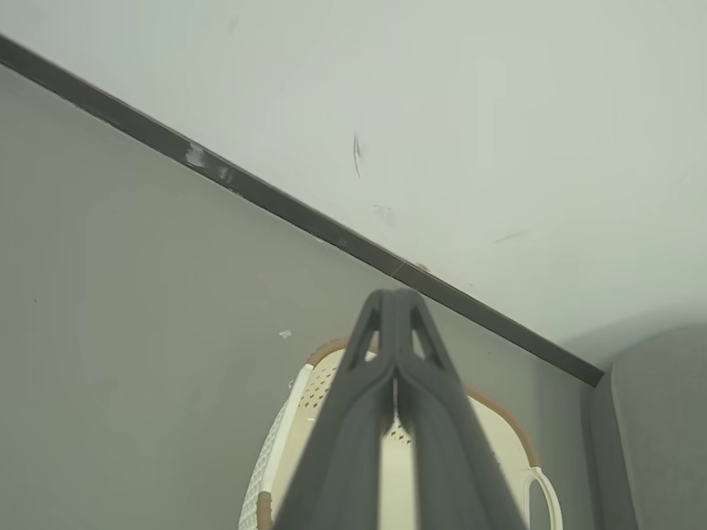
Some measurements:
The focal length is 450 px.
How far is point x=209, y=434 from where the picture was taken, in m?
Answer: 0.477 m
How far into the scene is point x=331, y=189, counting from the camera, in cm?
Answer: 65.7 cm
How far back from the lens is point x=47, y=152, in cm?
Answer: 56.8 cm
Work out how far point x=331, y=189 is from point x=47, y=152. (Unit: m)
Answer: 0.355 m
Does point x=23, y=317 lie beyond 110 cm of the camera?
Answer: No
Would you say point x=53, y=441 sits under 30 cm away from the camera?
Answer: No
